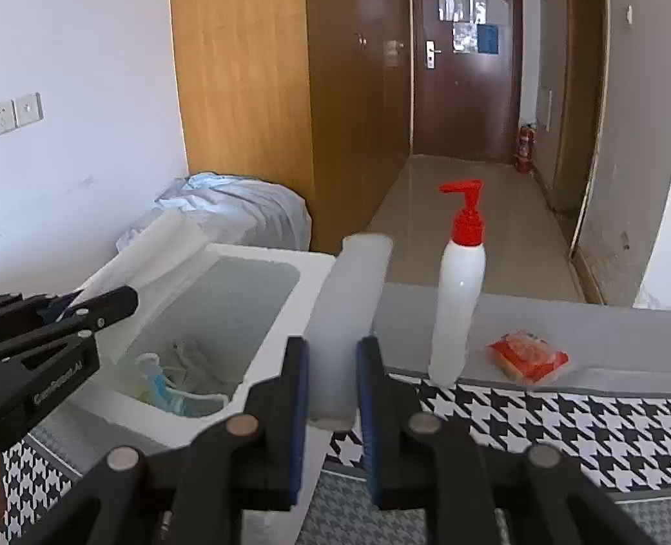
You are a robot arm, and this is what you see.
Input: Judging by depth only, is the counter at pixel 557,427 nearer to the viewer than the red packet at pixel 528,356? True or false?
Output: True.
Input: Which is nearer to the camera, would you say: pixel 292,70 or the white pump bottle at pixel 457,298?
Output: The white pump bottle at pixel 457,298.
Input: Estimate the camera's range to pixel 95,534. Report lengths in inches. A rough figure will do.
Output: 2 in.
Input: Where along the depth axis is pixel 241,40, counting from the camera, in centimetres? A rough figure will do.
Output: 122 cm.
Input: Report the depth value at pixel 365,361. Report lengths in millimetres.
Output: 110 mm.
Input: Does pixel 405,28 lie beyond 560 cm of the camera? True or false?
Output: False.
